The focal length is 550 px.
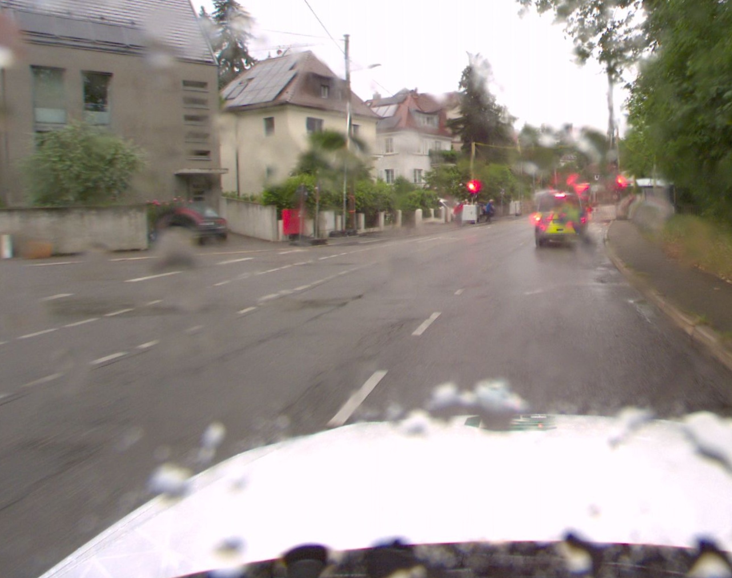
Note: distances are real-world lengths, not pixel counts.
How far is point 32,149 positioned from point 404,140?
3268 cm

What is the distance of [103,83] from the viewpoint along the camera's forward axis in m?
29.2

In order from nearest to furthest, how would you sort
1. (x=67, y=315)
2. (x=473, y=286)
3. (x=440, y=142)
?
(x=67, y=315), (x=473, y=286), (x=440, y=142)

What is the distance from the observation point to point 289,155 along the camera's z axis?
3736cm

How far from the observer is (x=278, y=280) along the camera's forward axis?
40.7ft

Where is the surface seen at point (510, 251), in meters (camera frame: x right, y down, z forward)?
(4.75, -1.14, 17.61)

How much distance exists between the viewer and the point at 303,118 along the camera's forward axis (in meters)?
37.8

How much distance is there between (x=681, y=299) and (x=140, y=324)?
7515 mm

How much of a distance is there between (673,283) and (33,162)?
2178 cm

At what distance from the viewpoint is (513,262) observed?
14.1m

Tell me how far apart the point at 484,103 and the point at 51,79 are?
43647mm

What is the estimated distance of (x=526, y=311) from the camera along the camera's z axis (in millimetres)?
7824

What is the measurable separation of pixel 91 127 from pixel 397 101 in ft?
125

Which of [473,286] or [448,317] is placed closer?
[448,317]

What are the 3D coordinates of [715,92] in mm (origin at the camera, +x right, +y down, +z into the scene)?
(5240, -2884, 7127)

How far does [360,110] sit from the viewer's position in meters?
41.6

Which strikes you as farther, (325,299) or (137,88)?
(137,88)

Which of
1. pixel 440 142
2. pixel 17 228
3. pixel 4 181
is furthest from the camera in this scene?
pixel 440 142

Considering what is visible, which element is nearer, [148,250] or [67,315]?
[67,315]

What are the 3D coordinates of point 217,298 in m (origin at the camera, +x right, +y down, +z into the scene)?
(-2.42, 0.09, 10.67)

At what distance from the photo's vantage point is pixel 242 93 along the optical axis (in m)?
40.1

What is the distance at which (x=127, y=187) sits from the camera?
23.8 metres

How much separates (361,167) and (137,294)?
24.7m
